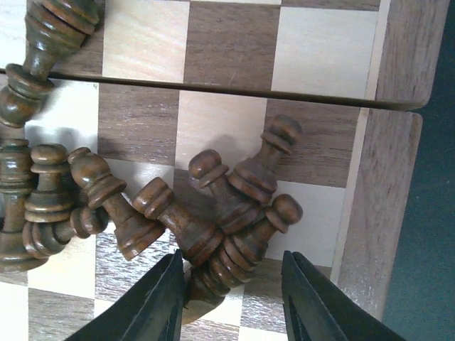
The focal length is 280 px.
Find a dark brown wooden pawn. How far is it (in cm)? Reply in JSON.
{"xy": [136, 232], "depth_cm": 9.1}
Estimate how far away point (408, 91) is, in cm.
8.9
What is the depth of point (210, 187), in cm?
9.4
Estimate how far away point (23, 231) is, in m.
0.099
